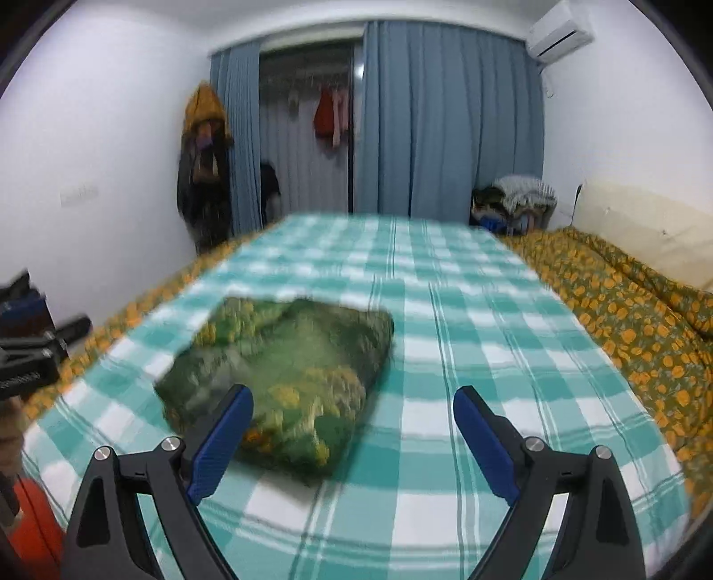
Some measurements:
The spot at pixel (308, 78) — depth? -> 2.48 m
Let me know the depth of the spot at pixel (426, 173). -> 2.04 m
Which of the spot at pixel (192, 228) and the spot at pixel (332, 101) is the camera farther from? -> the spot at pixel (332, 101)
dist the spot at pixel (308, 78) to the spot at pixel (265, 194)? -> 1.64 m
